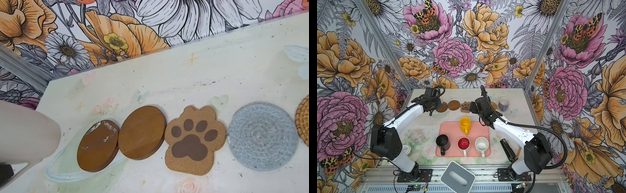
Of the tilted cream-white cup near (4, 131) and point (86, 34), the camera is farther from point (86, 34).
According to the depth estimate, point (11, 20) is 23.5 inches from the camera.
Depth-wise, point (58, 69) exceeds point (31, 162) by 17.0 inches.
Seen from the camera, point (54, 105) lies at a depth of 25.4 inches.
